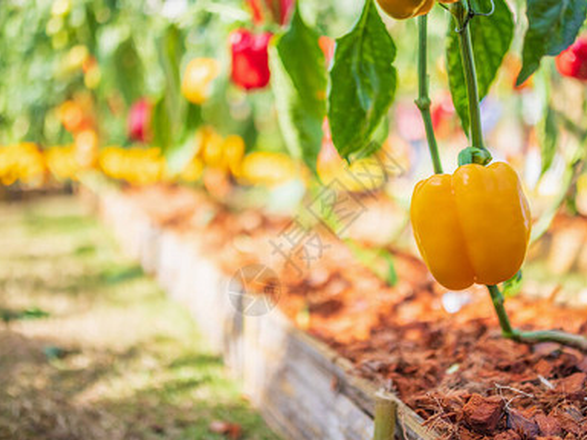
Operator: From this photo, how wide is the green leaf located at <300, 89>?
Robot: roughly 4.9 centimeters
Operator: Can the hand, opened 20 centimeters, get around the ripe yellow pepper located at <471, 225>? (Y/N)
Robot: Y
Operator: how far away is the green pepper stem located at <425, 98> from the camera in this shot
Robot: roughly 74.7 centimeters
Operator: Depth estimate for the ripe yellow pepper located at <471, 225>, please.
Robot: roughly 67.1 centimeters
